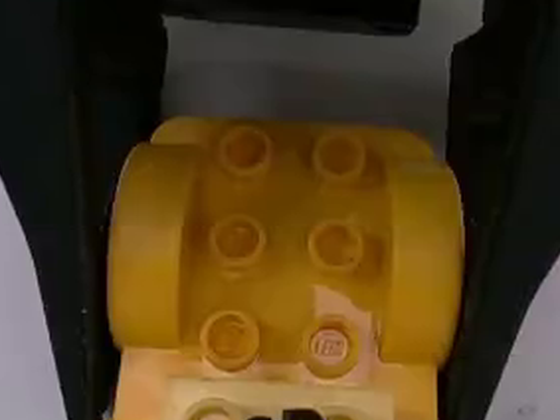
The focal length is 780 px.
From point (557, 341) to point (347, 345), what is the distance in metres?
0.055

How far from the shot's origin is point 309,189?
0.365 feet

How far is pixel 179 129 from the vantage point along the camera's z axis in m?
0.121

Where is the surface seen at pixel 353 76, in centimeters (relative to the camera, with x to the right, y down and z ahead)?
(1.5, -2.8, 16.3)

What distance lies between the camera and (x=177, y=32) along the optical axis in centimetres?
16.7

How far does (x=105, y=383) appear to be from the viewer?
0.126 metres

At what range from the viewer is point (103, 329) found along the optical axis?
0.121 meters

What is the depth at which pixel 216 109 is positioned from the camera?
0.525 feet

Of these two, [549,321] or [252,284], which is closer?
[252,284]

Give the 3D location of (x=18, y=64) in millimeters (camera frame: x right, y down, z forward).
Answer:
(-33, -18, 97)

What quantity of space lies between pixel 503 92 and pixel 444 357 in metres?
0.039

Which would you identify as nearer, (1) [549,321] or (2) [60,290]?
(2) [60,290]

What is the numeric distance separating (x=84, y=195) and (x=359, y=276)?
40 mm

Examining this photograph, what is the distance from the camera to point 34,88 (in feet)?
0.325

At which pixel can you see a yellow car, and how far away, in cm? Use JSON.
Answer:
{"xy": [280, 234], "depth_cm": 10.9}

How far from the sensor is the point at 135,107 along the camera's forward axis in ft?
0.417
